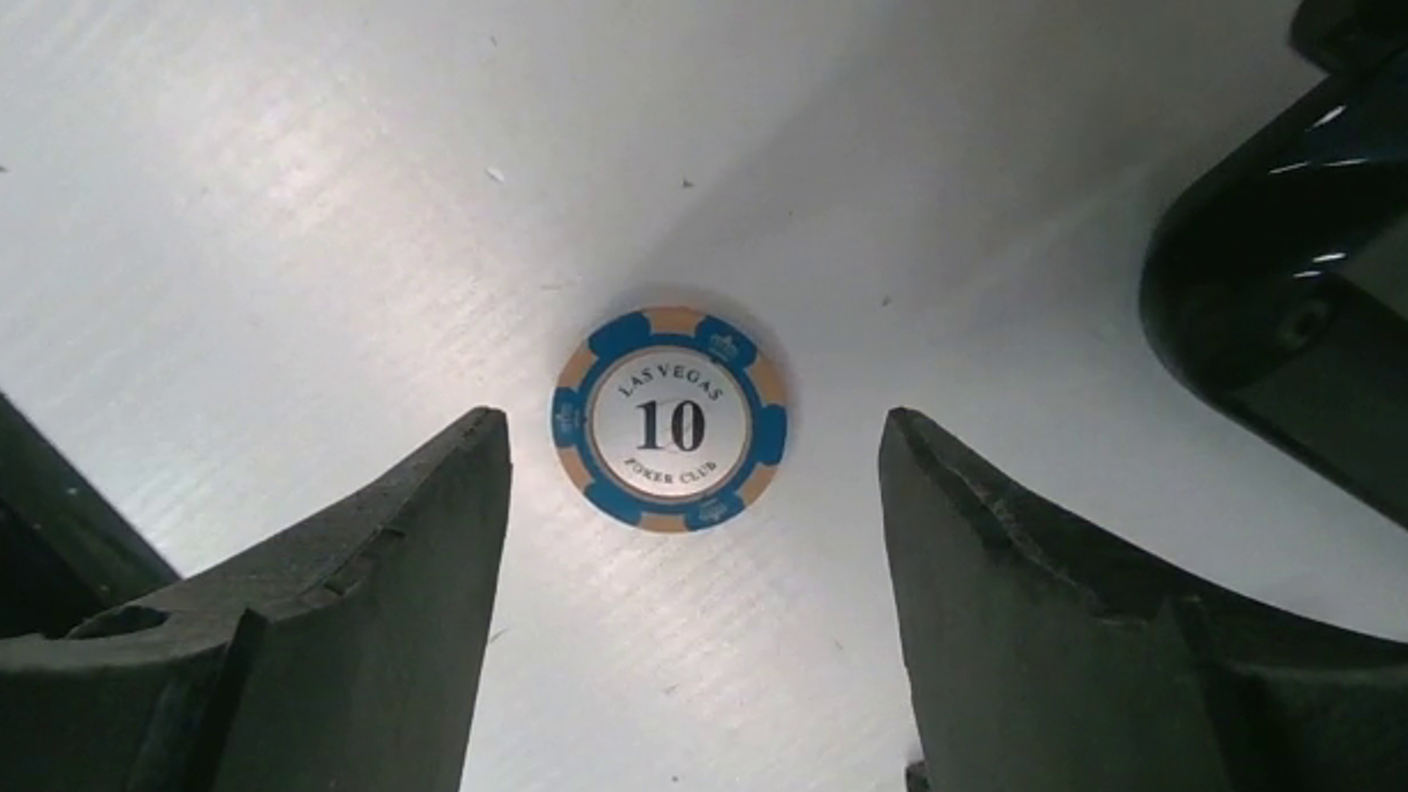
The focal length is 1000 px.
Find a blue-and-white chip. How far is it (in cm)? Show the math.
Position in the image: (666, 415)
Edges: (590, 337), (754, 501)
Size in the image = sqrt((754 - 590)^2 + (501 - 337)^2) = 232 px
Physical size ≈ 4.0 cm
Distance = focal length * physical size / size in the image = 1000 * 4.0 / 232 = 17.2 cm
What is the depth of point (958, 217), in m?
0.159
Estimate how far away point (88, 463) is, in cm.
18.2
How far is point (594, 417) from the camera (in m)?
0.172
